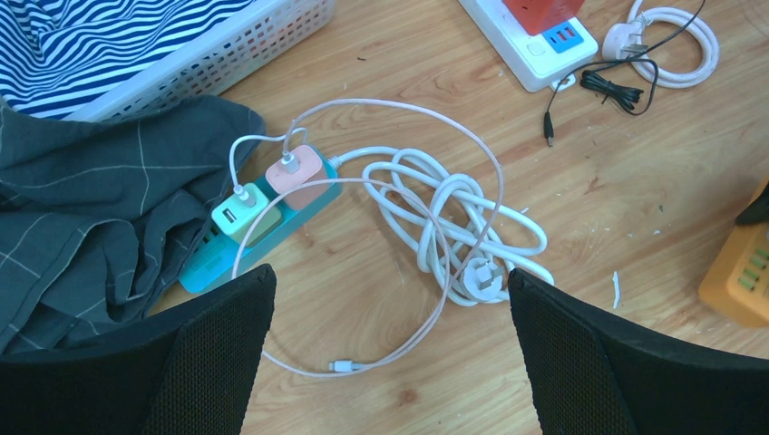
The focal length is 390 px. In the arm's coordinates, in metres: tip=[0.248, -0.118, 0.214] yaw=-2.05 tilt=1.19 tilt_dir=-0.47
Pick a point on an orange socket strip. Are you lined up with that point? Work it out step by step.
Orange socket strip: at (735, 285)
Where the gripper would land, going straight down: (392, 315)
Offset right in the image ≈ 0.274 m
Offset up in the image ≈ 0.025 m
Image right, in the arm's axes = (cos(yaw), sin(yaw)) = (cos(-2.05), sin(-2.05)) = (-0.461, -0.887)
Image up, in the arm's axes = (-sin(yaw), cos(yaw)) = (0.887, -0.461)
Move = offset right * image right + offset up * image up = 0.274 * (-0.461, -0.887) + 0.025 * (0.887, -0.461) = (-0.104, -0.255) m
New position = tip + move = (0.248, -0.118) + (-0.104, -0.255) = (0.144, -0.373) m
Distance to move = sqrt((-0.104)^2 + (-0.255)^2) = 0.275 m
Lined up (within 0.02 m)? 0.275 >= 0.02, so no
